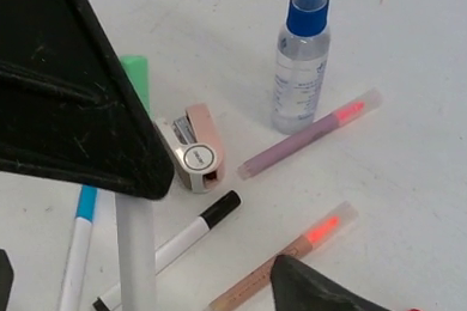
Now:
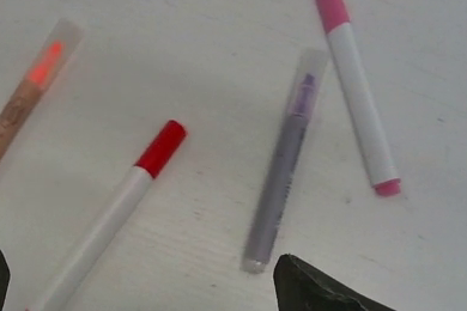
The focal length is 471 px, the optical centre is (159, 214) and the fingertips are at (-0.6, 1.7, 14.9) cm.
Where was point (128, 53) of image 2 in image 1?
[391, 243]
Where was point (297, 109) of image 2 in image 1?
out of view
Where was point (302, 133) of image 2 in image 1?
out of view
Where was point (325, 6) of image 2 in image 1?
out of view
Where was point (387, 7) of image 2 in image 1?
out of view
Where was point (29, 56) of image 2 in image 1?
[310, 220]
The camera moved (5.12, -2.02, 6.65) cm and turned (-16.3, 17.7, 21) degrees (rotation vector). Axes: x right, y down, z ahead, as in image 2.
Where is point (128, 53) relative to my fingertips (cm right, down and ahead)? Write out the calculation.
Match in image 1: (391, 243)
Lens distortion: small
With the camera's turn undone = (391, 243) rotated by (16.3, -17.7, -21) degrees = (209, 57)
Shift in x = 209 - 128 = 81 px
Pixels from centre = 209 - 159 = 50 px
Depth = (focal length * move right - pixels from centre * move ahead) / shift = (471 * 5.12 - 50 * 6.65) / 81 = (2411.52 - 332.5) / 81 = 2079.02 / 81 = 25.7 cm
Right of the camera = (x - centre x) * depth / focal length = (128 - 159) * 25.7 / 471 = -1.7 cm
Down from the camera = (y - centre y) * depth / focal length = (53 - 214) * 25.7 / 471 = -8.8 cm
Offset = (right, down, depth) - fingertips = (-1.7, -8.8, 25.7) - (-0.6, 1.7, 14.9) = (-1.1, -10.5, 10.8) cm
Would closing now pinch that exact spot? no
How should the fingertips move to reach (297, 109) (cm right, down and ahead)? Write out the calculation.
Match in image 1: out of view, so can't triangulate
Estimated depth ≈ 23.8 cm
Right of the camera = (x - centre x) * depth / focal length = (297 - 159) * 23.8 / 471 = 7.0 cm
Down from the camera = (y - centre y) * depth / focal length = (109 - 214) * 23.8 / 471 = -5.3 cm
Offset = (right, down, depth) - fingertips = (7.0, -5.3, 23.8) - (-0.6, 1.7, 14.9) = (7.6, -7.0, 8.9) cm
Would closing now pinch that exact spot? no
